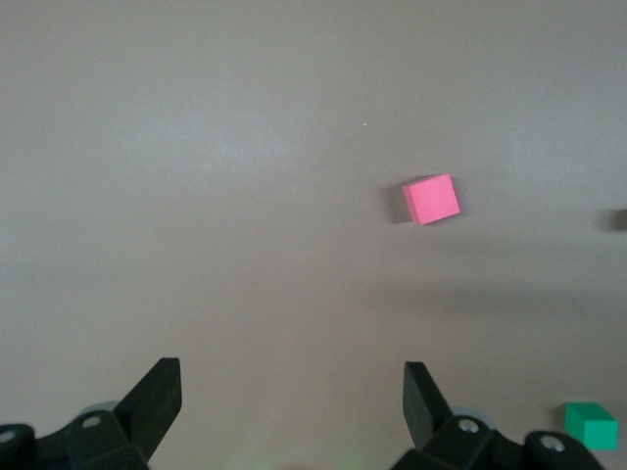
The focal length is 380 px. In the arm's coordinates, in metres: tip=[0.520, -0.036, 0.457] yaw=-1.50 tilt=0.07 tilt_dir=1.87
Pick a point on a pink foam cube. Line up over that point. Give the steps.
Pink foam cube: pixel (432, 200)
Where the gripper would land: (330, 247)
Offset right in the picture ≈ 0.152 m
Offset up in the picture ≈ 0.073 m
Picture right, in the arm's axes = (cos(yaw), sin(yaw)) = (cos(-1.50), sin(-1.50)) = (0.071, -0.997)
Picture up, in the arm's axes = (-sin(yaw), cos(yaw)) = (0.997, 0.071)
Move = offset right × picture right + offset up × picture up = 0.152 × (0.071, -0.997) + 0.073 × (0.997, 0.071) = (0.084, -0.146) m
Target = tip + move = (0.520, -0.036) + (0.084, -0.146) = (0.604, -0.182) m
Length of the move = √(0.084² + (-0.146)²) = 0.168 m
Lined up before moving (within 0.02 m)? 0.168 ≥ 0.02, so no
